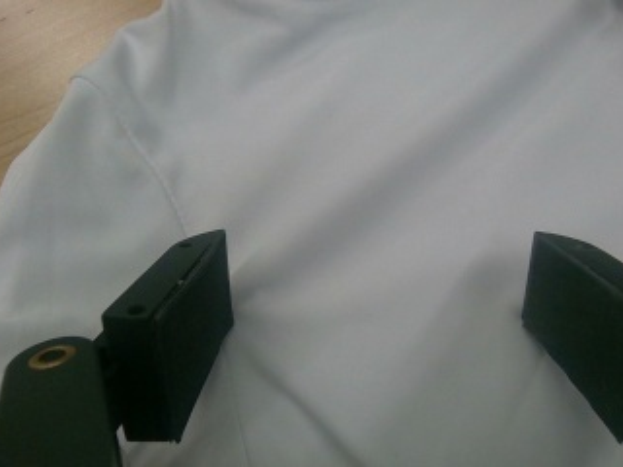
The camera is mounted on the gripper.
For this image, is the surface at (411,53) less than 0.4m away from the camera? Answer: yes
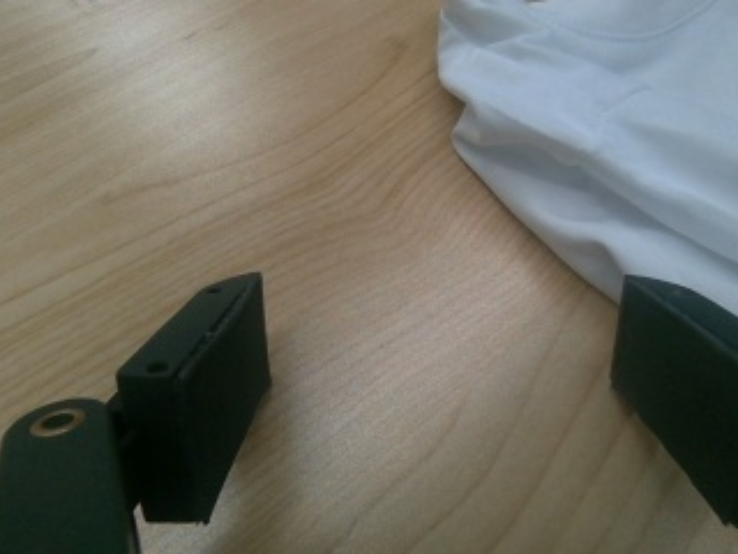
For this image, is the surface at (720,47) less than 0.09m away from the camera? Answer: no
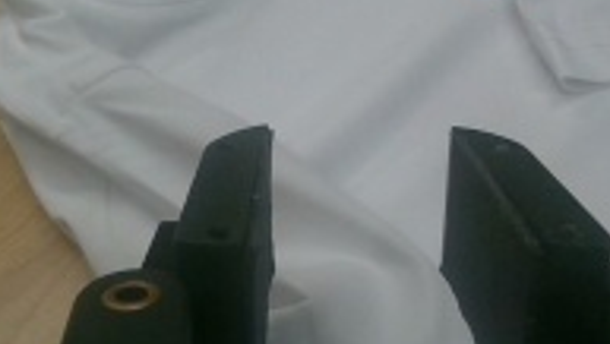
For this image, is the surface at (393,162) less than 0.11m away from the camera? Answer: no
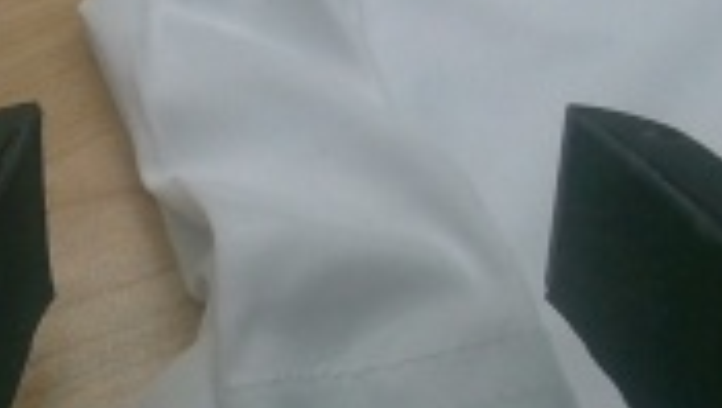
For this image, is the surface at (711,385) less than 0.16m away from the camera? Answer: yes
